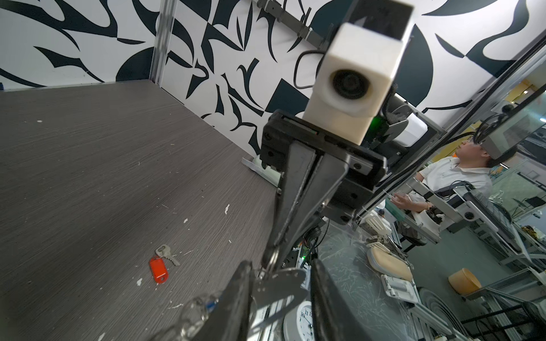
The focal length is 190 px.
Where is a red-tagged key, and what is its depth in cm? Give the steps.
Location: (158, 268)
Endpoints: (154, 257), (163, 282)
Apparent span = sqrt((163 - 154)**2 + (282 - 257)**2) = 27 px
True span ~ 4.7 cm
Distance = focal length * true span / apparent span = 190 * 4.7 / 27 = 33.1 cm
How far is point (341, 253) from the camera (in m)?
0.638
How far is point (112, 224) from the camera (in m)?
0.366
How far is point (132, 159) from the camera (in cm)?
48.4
